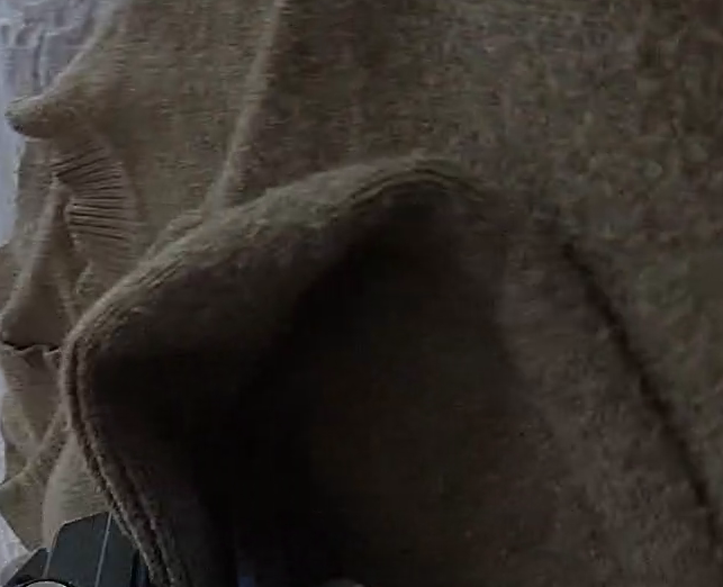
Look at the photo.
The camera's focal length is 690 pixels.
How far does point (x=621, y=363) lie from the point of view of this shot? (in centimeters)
7.5 cm
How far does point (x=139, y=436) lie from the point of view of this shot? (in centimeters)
8.3 cm
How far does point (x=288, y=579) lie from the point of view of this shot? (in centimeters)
8.1 cm
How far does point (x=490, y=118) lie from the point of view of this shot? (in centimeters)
8.1 cm
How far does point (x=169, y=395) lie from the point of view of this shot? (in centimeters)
8.8 cm
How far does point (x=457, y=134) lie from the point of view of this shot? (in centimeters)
8.5 cm
